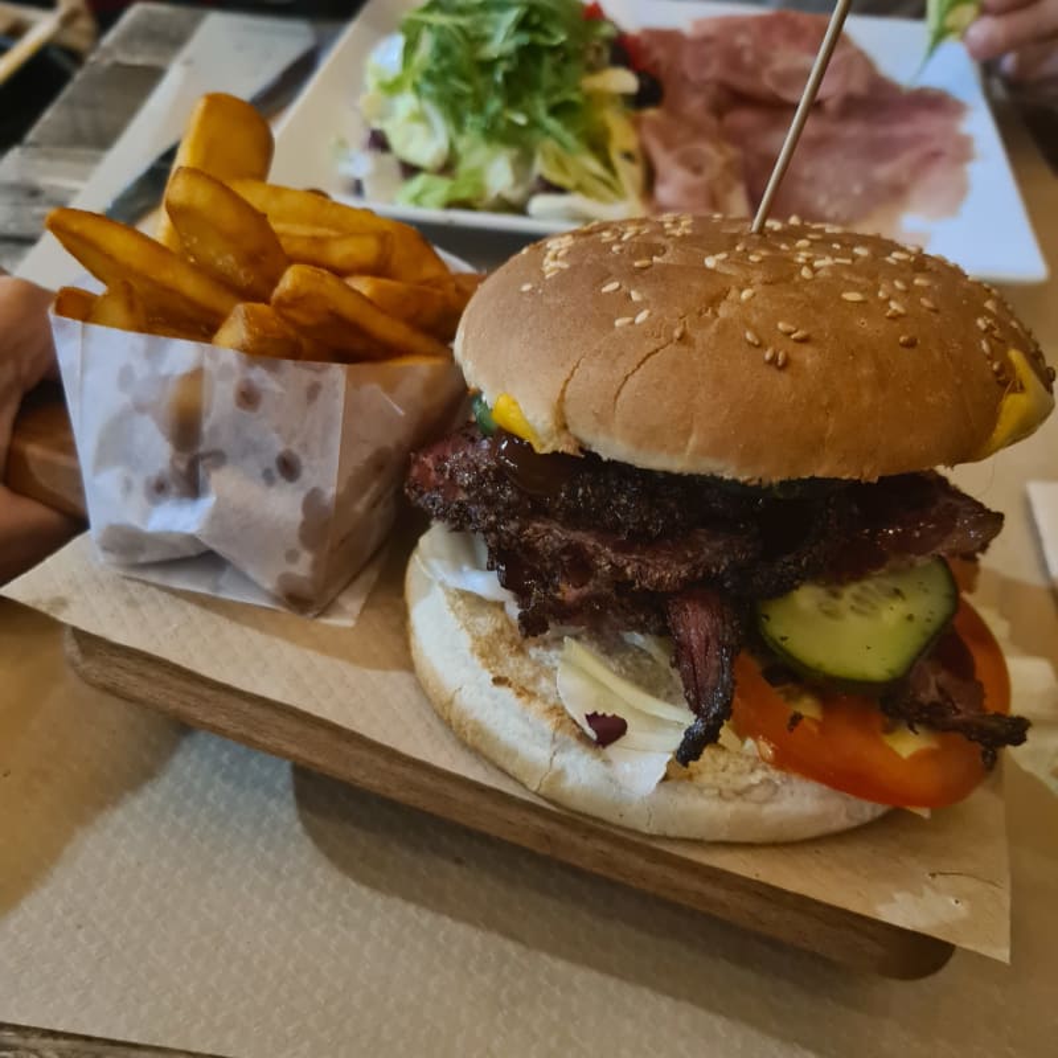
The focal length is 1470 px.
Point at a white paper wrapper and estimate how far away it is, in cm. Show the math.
Pixel: (242, 454)
Opposite edges: (76, 430), (401, 478)
Size in the image = sqrt((401 - 76)**2 + (478 - 430)**2) = 329 px
Actual size ~ 7.1 cm
Depth = focal length * actual size / size in the image = 1470 * 7.1 / 329 = 31.7 cm
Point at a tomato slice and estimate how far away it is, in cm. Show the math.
Pixel: (864, 730)
Opposite edges: (739, 735), (1009, 709)
Size in the image = sqrt((1009 - 739)**2 + (735 - 709)**2) = 271 px
Actual size ~ 5.3 cm
Depth = focal length * actual size / size in the image = 1470 * 5.3 / 271 = 28.7 cm
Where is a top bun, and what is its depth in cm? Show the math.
Pixel: (746, 347)
Opposite edges: (460, 331), (1048, 373)
Size in the image = sqrt((1048 - 460)**2 + (373 - 331)**2) = 589 px
Actual size ~ 11.1 cm
Depth = focal length * actual size / size in the image = 1470 * 11.1 / 589 = 27.7 cm
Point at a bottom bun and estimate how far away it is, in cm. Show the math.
Pixel: (568, 761)
Opposite edges: (413, 642), (849, 828)
Size in the image = sqrt((849 - 413)**2 + (828 - 642)**2) = 474 px
Actual size ~ 9.5 cm
Depth = focal length * actual size / size in the image = 1470 * 9.5 / 474 = 29.5 cm
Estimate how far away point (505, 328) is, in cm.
29.1
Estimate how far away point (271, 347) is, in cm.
29.9
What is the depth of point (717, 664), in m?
0.276
